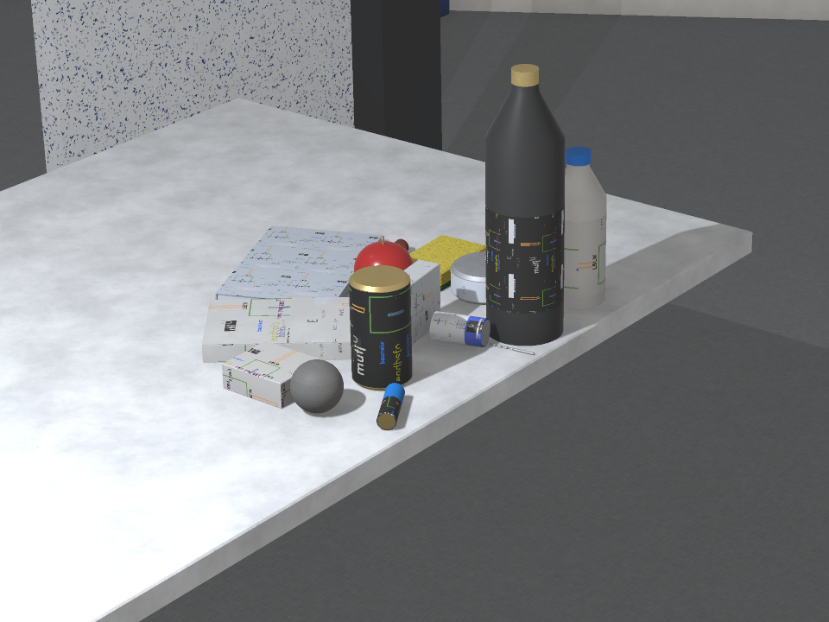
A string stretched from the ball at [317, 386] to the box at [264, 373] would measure 0.08 m.
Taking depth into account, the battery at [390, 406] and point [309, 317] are 0.24 m apart.
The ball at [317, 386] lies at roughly 2.37 m from the camera.
